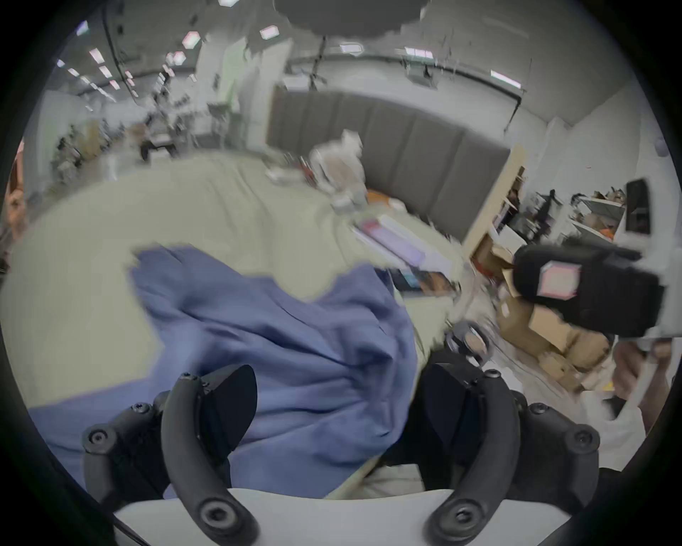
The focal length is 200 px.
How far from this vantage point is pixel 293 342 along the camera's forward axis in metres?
0.175

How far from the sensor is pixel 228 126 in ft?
9.255

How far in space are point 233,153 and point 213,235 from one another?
712 millimetres

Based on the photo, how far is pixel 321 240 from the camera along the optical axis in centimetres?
36.7

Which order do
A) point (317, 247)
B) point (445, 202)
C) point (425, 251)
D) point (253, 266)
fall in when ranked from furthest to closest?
point (445, 202)
point (425, 251)
point (317, 247)
point (253, 266)

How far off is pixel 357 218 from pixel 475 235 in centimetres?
39.9

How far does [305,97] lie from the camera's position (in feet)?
2.217

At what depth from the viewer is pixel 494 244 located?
4.972ft

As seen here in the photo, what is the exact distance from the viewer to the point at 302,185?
57.6 cm

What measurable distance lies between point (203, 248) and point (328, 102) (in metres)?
0.774

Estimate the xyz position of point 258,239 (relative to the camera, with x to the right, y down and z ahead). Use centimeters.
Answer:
(-14.1, -5.7, 31.9)

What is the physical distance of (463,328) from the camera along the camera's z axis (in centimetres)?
54.7

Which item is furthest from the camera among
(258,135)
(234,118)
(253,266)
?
(234,118)

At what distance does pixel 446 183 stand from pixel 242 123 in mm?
3638

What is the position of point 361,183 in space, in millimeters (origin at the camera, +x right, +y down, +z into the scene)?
(59, -264, 556)

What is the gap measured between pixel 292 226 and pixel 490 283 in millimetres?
1850

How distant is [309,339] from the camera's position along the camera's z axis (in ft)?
0.583

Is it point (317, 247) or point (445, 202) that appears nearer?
point (317, 247)

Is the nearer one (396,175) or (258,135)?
(396,175)

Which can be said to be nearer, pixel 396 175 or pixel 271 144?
pixel 396 175

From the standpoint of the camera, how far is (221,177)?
49.8 centimetres

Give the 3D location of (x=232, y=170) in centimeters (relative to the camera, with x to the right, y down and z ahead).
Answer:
(-37.0, -34.9, 55.9)

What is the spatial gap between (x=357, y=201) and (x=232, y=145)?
3922 mm
